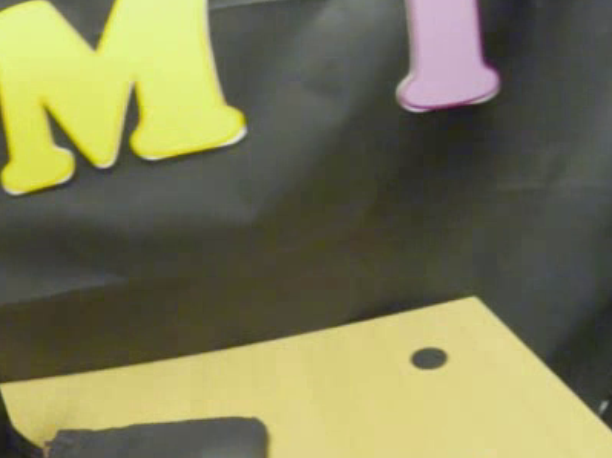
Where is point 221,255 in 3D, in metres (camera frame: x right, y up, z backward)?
(-0.116, -0.039, -0.666)

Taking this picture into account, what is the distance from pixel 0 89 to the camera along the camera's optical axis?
0.55 metres

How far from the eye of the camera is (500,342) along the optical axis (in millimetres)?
631

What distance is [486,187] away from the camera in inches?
27.16

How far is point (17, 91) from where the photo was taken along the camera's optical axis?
558mm

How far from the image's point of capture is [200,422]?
0.56 m

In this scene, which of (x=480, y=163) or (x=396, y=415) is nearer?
(x=396, y=415)

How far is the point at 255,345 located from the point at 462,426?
35.9 centimetres

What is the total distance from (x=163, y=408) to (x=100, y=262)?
0.24 metres

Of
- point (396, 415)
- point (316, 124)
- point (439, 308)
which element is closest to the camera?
point (396, 415)

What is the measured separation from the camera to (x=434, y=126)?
2.116 ft

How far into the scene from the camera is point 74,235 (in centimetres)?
62.1

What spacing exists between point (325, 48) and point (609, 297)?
2.141 feet

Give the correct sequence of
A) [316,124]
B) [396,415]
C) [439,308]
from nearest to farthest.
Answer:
[396,415]
[316,124]
[439,308]

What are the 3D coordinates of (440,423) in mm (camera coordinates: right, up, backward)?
(151, -248, -499)

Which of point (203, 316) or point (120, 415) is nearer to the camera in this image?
point (120, 415)

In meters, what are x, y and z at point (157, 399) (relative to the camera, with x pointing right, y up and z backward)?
(-0.214, -0.265, -0.631)

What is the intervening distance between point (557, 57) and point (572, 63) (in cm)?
2.9

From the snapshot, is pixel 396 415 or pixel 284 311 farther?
pixel 284 311

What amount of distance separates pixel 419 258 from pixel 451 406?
0.27 metres

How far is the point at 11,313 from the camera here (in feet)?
2.13

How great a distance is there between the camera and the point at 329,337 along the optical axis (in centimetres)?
71.7

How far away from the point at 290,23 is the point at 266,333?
0.51m
